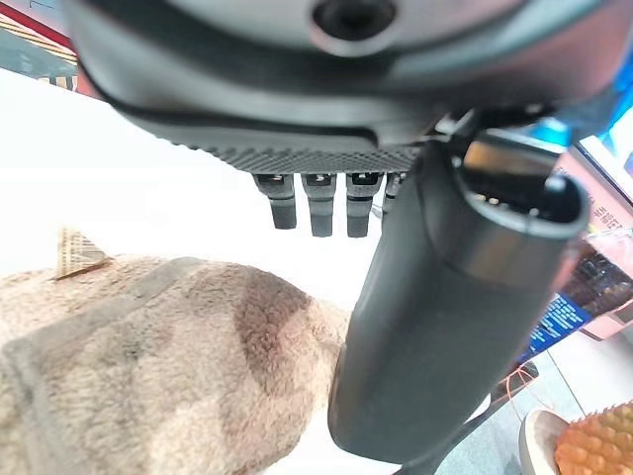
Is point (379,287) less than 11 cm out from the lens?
Yep
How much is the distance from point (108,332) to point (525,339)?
11.2 cm
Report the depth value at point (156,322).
9.9 cm
